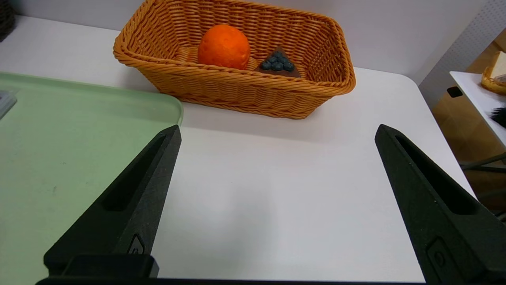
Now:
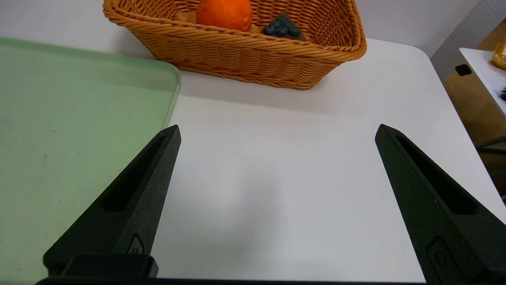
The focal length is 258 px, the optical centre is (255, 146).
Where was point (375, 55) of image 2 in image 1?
[366, 85]
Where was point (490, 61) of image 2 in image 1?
[479, 84]
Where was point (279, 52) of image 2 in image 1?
[274, 88]
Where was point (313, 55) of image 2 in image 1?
[306, 90]
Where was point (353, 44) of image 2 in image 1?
[343, 79]
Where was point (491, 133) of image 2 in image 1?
[487, 152]
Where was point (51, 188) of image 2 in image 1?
[60, 219]
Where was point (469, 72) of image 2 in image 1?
[460, 94]
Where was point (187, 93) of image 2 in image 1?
[189, 124]
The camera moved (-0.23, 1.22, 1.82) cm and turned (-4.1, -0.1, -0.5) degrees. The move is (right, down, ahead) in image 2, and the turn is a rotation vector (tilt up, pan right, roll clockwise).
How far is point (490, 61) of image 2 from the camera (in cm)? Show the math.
Match in image 1: (479, 84)
Lens distortion: small
Corrected for the turn = (479, 84) rotated by (4.1, 0.1, 0.5) degrees = (485, 66)
Parallax in x = 485 - 490 = -5 px, too small to triangulate
Depth by eye ≈ 98.7 cm
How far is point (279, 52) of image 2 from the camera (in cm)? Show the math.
Match in image 1: (274, 88)
Lens distortion: small
Corrected for the turn = (274, 88) rotated by (4.1, 0.1, 0.5) degrees = (275, 68)
Parallax in y = 68 - 52 = 16 px
Pixels from centre = 68 - 146 = -78 px
Depth = (focal length * move down - pixels from centre * move ahead) / parallax = (258 * 1.22 - (-78) * 1.82) / 16 = (314.76 - (-141.96)) / 16 = 456.72 / 16 = 28.5 cm
